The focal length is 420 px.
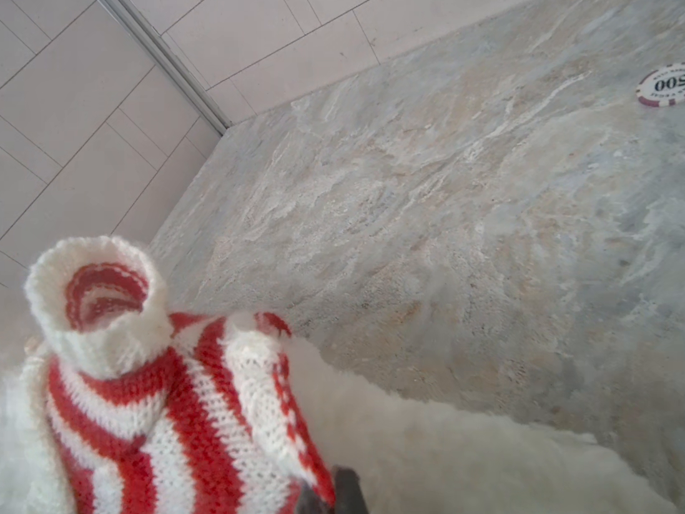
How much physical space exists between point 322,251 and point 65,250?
324 mm

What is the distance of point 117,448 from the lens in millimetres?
111

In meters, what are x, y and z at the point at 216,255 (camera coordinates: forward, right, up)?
(0.558, -0.172, 0.000)

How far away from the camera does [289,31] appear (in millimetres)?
681

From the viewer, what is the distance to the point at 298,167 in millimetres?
574

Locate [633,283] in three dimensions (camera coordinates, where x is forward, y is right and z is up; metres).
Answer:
(0.247, 0.164, -0.014)

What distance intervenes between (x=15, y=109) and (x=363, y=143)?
0.569 metres

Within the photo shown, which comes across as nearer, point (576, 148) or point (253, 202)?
point (576, 148)

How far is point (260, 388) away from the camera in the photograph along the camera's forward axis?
0.337 feet

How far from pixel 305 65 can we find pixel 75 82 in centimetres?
39.8

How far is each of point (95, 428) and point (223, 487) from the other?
0.038 meters

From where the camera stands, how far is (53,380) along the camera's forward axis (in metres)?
0.116

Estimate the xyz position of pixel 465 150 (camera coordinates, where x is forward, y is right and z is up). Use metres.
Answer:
(0.399, 0.113, 0.092)

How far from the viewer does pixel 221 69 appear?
801 millimetres

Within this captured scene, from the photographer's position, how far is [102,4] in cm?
74.0

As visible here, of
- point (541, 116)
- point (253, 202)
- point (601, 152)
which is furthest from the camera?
point (253, 202)

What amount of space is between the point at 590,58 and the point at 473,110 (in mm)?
102

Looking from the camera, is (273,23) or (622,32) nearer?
(622,32)

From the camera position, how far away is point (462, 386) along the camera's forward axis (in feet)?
0.873

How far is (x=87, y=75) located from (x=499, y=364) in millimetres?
800

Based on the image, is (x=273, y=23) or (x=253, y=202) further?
(x=273, y=23)

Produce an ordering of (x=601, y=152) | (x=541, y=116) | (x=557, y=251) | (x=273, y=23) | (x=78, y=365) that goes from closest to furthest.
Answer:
(x=78, y=365) → (x=557, y=251) → (x=601, y=152) → (x=541, y=116) → (x=273, y=23)

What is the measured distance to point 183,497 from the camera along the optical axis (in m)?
0.109
